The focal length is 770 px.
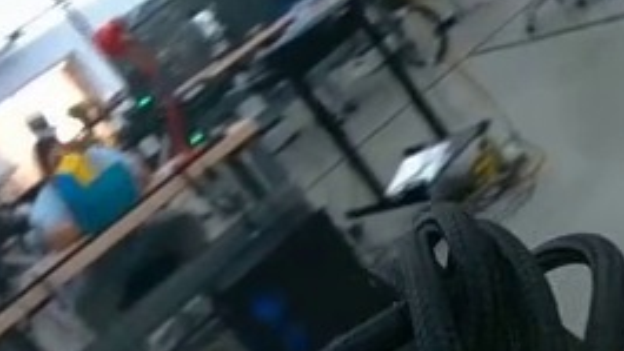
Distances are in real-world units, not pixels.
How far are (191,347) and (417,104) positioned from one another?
1.44 m

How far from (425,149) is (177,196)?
115.2cm

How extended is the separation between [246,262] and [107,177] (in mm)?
708

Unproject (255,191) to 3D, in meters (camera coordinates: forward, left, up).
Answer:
(3.099, 0.215, -0.067)

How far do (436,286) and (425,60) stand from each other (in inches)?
151.69

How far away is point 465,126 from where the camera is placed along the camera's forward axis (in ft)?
11.52

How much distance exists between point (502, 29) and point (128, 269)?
9.111 feet

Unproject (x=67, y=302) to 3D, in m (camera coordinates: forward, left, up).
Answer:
(2.881, 0.879, -0.464)

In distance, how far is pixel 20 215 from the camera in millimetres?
3078

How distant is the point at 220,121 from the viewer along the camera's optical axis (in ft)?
10.14

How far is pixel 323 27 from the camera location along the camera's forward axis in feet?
10.17

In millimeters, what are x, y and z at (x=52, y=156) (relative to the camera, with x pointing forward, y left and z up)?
(3231, 1036, 75)

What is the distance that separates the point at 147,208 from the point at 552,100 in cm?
186.4

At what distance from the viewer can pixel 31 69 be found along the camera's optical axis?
390.7 cm

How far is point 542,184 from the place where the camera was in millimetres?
2771

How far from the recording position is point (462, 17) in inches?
175.32

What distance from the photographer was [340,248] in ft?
8.54

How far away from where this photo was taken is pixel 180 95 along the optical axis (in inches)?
119.50
